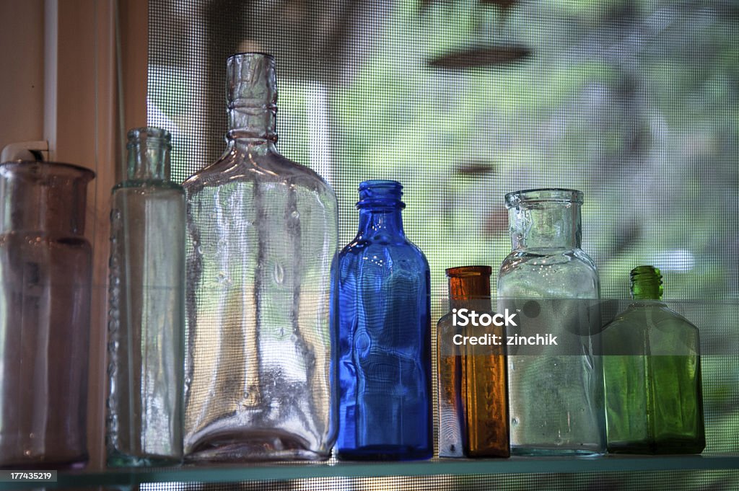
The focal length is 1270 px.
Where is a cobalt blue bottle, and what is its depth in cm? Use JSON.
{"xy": [382, 335], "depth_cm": 63.0}
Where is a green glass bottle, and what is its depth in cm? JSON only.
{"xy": [652, 375], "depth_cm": 66.7}
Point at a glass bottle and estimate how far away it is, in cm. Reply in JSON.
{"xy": [258, 289], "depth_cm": 60.8}
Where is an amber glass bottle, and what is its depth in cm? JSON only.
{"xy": [470, 372], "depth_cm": 63.9}
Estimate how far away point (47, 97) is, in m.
0.616
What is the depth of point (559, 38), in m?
0.796
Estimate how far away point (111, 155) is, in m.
0.595
